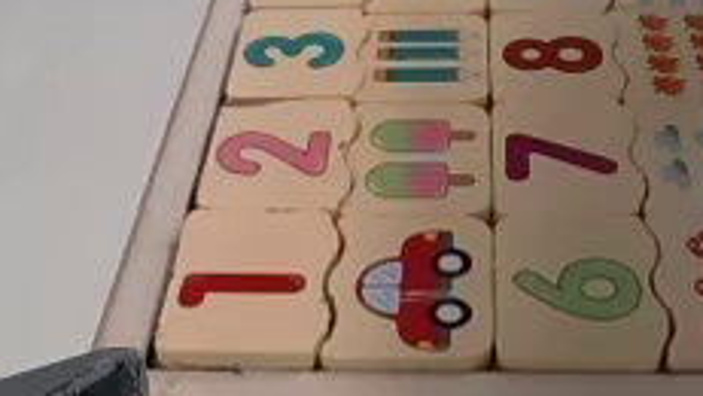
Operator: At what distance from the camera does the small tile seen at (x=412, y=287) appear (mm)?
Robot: approximately 209 mm
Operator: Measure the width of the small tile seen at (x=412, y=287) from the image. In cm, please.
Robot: approximately 2.8 cm
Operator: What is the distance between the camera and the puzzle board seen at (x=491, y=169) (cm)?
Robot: approximately 23.4 cm
